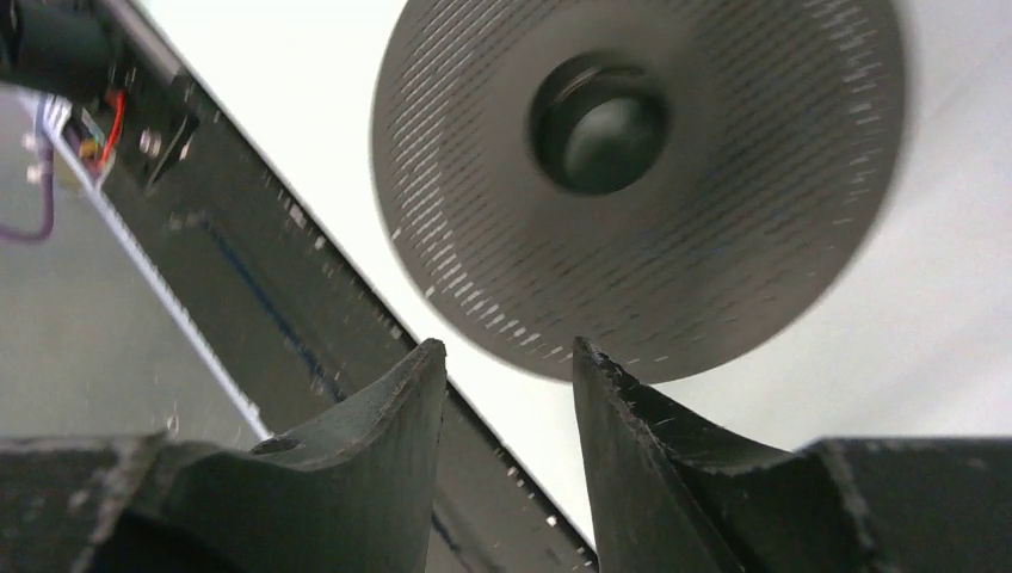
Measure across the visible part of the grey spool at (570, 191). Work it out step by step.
True size ≈ 20.2 cm
Edge pixels: (376, 191), (886, 191)
Size in the image = 886 - 376 = 510 px
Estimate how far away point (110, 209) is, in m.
0.39
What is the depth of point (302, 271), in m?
0.33
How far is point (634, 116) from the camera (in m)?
0.20
